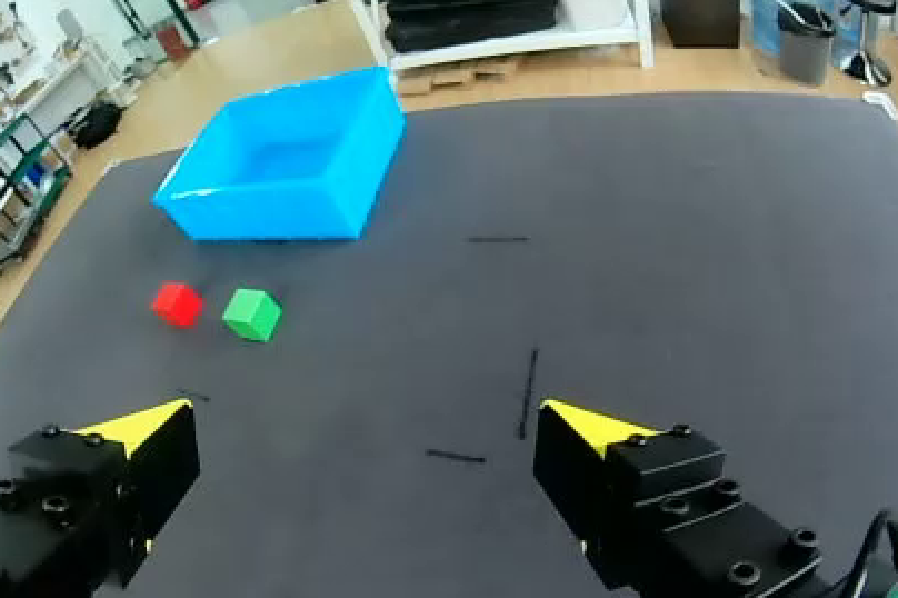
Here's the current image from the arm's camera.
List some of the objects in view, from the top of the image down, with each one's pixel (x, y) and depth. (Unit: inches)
1. white metal shelf: [561, 36]; 62.3 in
2. black bag: [101, 118]; 135.4 in
3. blue plastic bin: [301, 161]; 20.6 in
4. red cube: [176, 303]; 15.9 in
5. green cube: [254, 316]; 13.9 in

